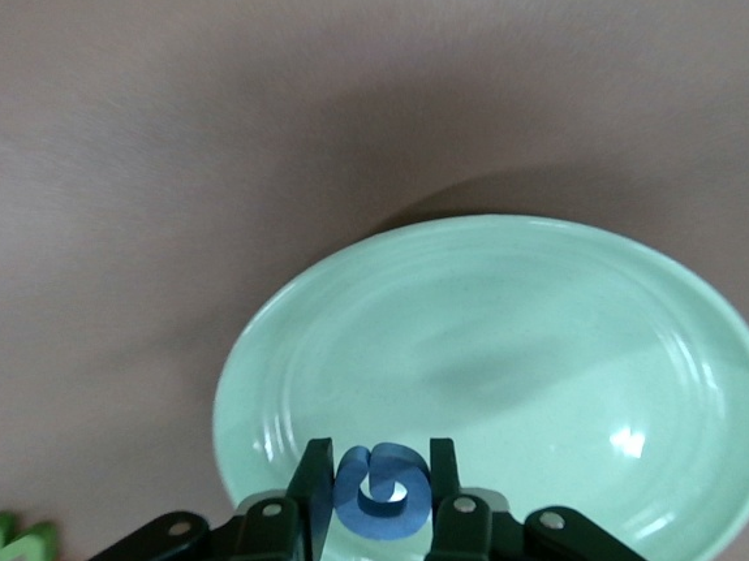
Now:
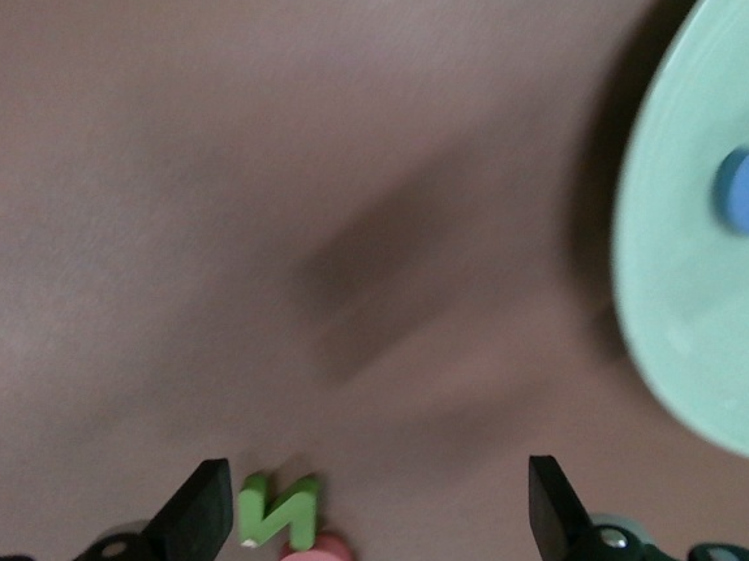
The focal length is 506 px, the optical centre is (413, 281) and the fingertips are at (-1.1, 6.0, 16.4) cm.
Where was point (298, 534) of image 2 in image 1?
out of view
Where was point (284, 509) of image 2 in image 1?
[20, 543]
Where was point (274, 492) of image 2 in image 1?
[16, 530]
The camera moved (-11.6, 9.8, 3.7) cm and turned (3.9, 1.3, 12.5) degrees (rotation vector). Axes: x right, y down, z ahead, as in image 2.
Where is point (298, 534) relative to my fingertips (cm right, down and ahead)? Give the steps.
Same point in image 1: out of view, so can't triangulate
Depth ~ 20.3 cm
Right of the camera = (x - centre x) * depth / focal length = (298 - 413) * 20.3 / 506 = -4.6 cm
Down from the camera = (y - centre y) * depth / focal length = (534 - 281) * 20.3 / 506 = 10.2 cm
Offset = (right, down, depth) - fingertips = (-4.6, 10.2, 20.3) - (-1.1, 6.0, 16.4) = (-3.5, 4.2, 3.9) cm
Is that point where the fingertips would close? no
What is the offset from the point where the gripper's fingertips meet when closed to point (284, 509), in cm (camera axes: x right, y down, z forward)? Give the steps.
Same point in image 1: (20, 543)
Lens distortion: small
With the camera's turn undone = (20, 543) rotated by (-3.9, -1.3, -12.5) degrees = (58, 680)
Shift in x = 58 - 284 = -226 px
Pixels from centre = 58 - 413 = -355 px
Depth = (focal length * move right - pixels from centre * move ahead) / shift = (506 * (-11.6) - (-355) * 3.7) / (-226) = (-5869.6 - (-1313.5)) / (-226) = -4556.1 / (-226) = 20.2 cm
Right of the camera = (x - centre x) * depth / focal length = (284 - 413) * 20.2 / 506 = -5.1 cm
Down from the camera = (y - centre y) * depth / focal length = (509 - 281) * 20.2 / 506 = 9.1 cm
Offset = (right, down, depth) - fingertips = (-5.1, 9.1, 20.2) - (-1.1, 6.0, 16.4) = (-4.0, 3.1, 3.8) cm
Is that point where the fingertips would close? no
